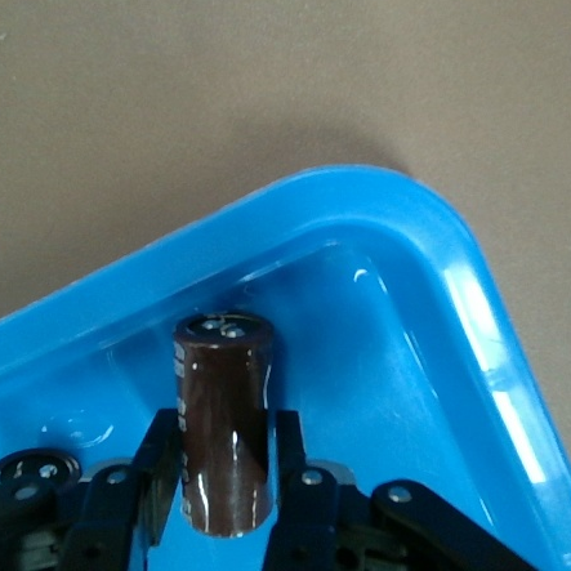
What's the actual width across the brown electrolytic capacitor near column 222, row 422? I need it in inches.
1.0

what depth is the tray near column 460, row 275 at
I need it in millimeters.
121

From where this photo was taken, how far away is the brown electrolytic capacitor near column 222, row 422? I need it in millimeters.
138

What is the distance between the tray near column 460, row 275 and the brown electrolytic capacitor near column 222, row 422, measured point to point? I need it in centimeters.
7.4

